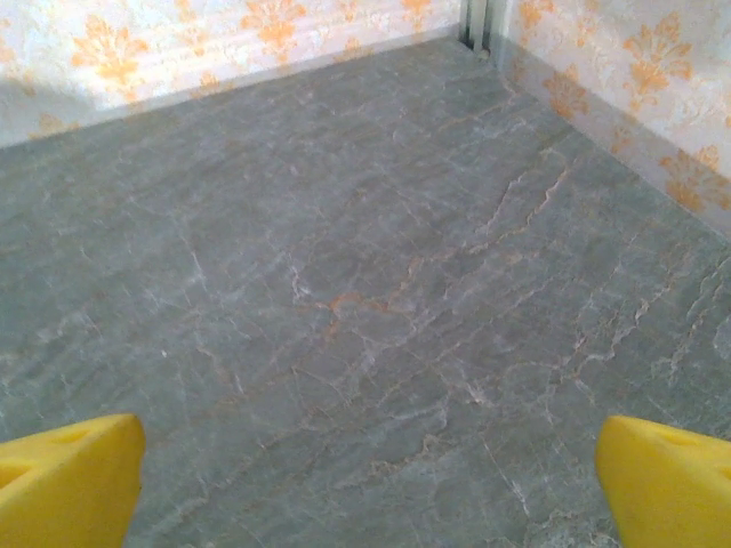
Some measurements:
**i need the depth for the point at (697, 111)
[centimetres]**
29.8 centimetres

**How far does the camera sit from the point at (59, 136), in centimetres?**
35.8 centimetres

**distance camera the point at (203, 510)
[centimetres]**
16.9 centimetres

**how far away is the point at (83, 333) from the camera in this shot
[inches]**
8.9 inches

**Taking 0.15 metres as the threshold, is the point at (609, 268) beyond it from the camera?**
Yes

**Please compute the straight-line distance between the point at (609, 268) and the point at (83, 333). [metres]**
0.274 metres

